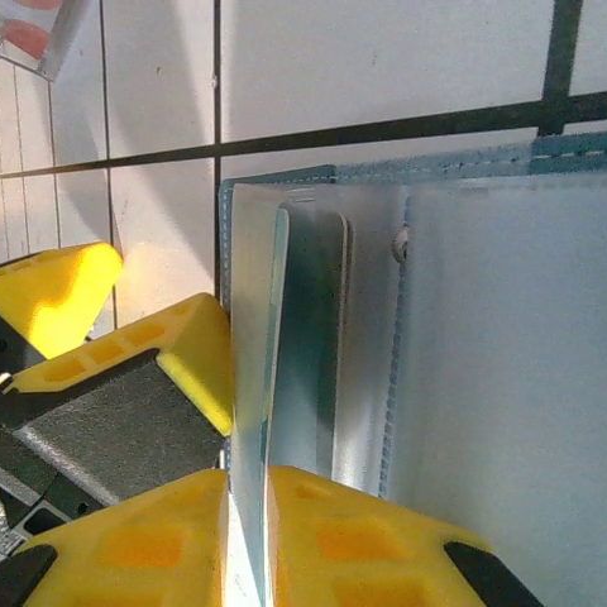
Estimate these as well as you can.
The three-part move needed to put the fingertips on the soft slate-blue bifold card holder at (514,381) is 0.04 m right, 0.03 m up and 0.00 m back.
